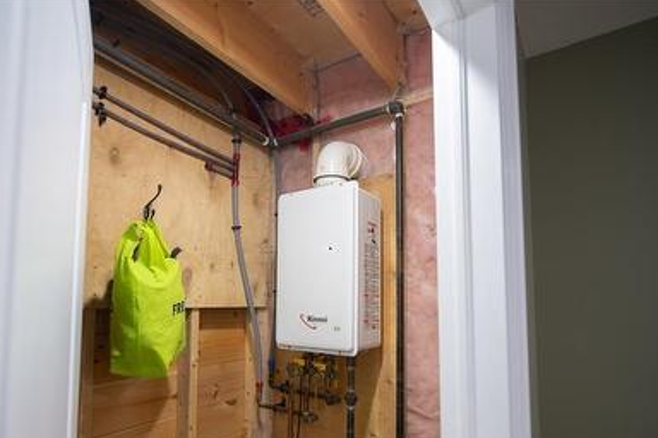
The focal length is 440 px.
**Hey, how wide's the green drawstring bag, in metres?**
0.20 meters

**What's the end-to-end length of the green drawstring bag, in metres?**
0.45 meters

**Need depth of the green drawstring bag from the camera. (Unit: metres)**
1.22 meters

